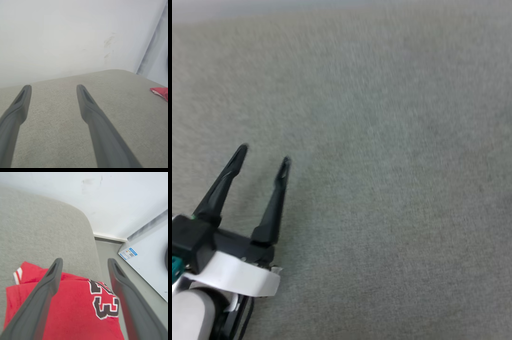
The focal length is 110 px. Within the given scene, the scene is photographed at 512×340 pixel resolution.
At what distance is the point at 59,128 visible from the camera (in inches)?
8.81

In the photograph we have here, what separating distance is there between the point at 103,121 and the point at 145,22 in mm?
1076

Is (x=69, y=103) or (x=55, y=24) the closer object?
(x=69, y=103)

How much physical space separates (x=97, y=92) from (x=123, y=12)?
2.019 feet

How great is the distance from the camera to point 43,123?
22.3 cm

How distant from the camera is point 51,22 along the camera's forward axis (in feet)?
1.523

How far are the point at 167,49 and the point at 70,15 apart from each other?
97.8 centimetres

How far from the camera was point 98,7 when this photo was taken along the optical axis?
1.928ft

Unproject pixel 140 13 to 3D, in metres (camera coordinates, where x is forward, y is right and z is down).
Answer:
(0.846, 0.385, -0.482)

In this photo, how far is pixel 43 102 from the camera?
0.281 metres

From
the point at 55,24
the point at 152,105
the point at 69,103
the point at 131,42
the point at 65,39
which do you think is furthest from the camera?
the point at 131,42

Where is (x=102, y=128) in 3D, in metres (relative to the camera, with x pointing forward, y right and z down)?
(0.069, 0.010, 0.025)

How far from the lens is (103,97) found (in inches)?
13.97

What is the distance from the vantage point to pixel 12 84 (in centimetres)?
46.8

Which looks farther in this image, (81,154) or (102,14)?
(102,14)

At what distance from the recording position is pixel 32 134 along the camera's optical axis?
0.196 metres

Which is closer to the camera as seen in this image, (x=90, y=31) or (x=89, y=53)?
(x=90, y=31)

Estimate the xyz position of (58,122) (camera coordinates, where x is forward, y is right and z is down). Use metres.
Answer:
(0.235, -0.054, 0.079)

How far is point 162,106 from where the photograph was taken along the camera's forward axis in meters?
0.381

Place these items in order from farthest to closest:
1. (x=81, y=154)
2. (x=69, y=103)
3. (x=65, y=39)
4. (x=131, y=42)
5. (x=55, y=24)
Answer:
(x=131, y=42) > (x=65, y=39) > (x=55, y=24) > (x=69, y=103) > (x=81, y=154)

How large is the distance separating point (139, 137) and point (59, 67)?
0.464 meters

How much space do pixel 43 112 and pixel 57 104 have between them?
0.152ft

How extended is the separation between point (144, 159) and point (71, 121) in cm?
14.0
